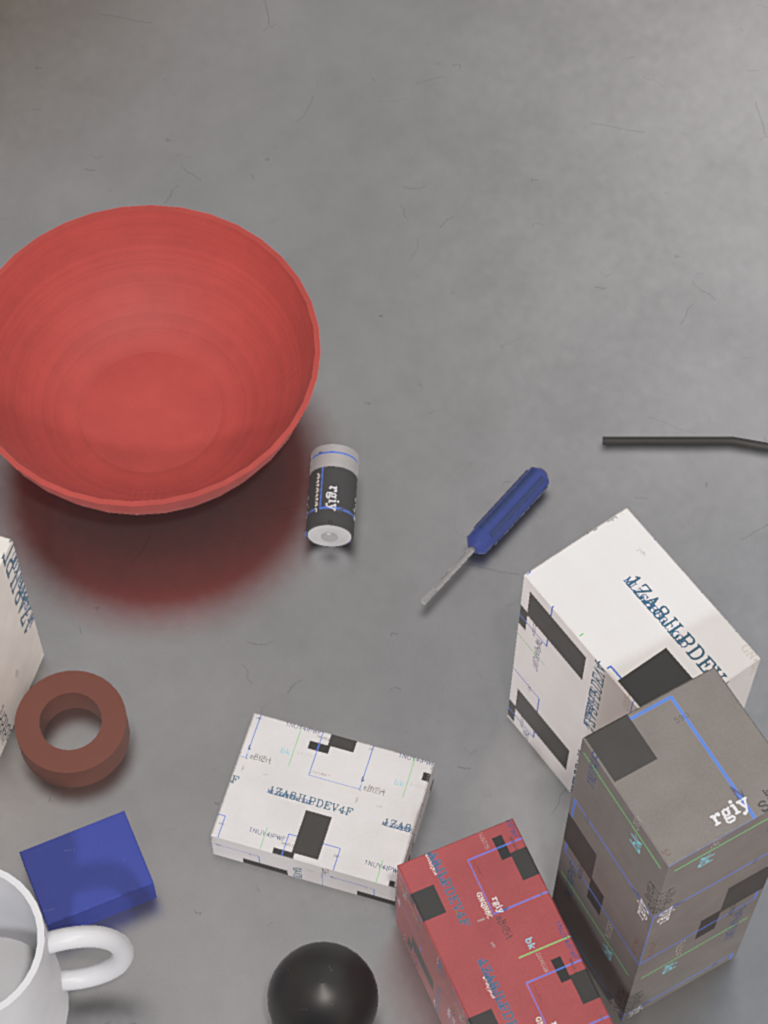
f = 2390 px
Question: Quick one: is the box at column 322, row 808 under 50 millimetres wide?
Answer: no

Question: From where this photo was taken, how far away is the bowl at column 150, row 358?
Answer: roughly 1347 millimetres

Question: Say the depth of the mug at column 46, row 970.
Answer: roughly 1095 millimetres

